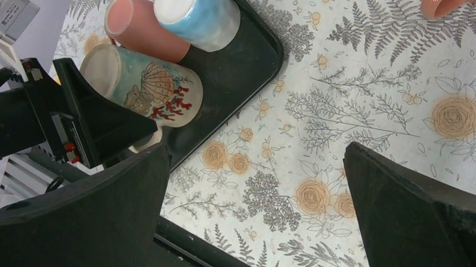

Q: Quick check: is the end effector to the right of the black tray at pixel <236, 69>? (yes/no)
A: Yes
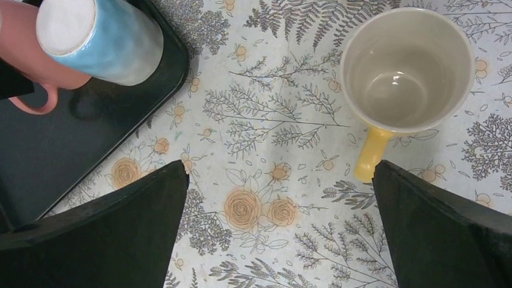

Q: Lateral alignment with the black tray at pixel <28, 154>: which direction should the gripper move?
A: Left
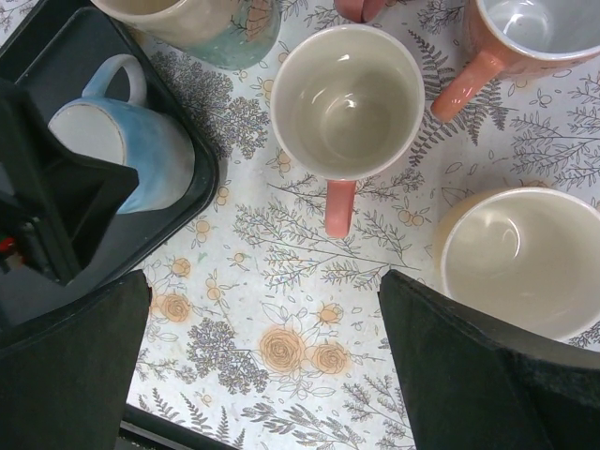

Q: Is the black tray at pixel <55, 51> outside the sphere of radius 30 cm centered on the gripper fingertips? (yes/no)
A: Yes
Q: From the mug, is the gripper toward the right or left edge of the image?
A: Right
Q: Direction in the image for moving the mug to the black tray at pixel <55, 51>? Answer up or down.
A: Up
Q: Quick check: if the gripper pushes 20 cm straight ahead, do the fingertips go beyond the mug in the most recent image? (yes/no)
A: Yes
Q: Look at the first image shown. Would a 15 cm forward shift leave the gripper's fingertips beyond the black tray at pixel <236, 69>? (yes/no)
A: No
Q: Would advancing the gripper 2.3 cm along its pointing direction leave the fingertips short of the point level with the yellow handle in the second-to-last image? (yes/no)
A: Yes
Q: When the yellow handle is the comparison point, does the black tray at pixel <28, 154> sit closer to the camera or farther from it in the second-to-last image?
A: Farther
